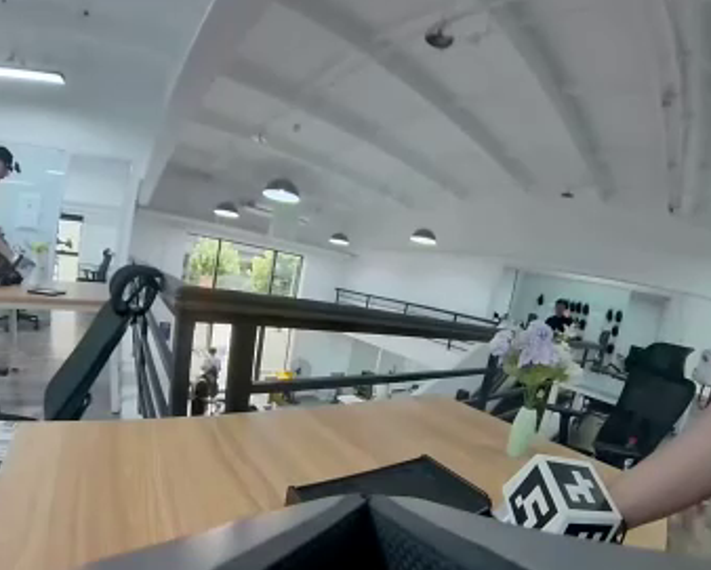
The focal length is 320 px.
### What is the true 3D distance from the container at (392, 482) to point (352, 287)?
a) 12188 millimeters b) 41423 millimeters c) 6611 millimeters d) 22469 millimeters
c)

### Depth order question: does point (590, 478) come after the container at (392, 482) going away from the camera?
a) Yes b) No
b)

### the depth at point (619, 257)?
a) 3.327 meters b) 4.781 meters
b)

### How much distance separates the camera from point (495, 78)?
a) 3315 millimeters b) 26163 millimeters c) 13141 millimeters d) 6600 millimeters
a)

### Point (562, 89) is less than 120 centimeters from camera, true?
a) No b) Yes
a)

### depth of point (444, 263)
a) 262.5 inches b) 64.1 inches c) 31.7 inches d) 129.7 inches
a)

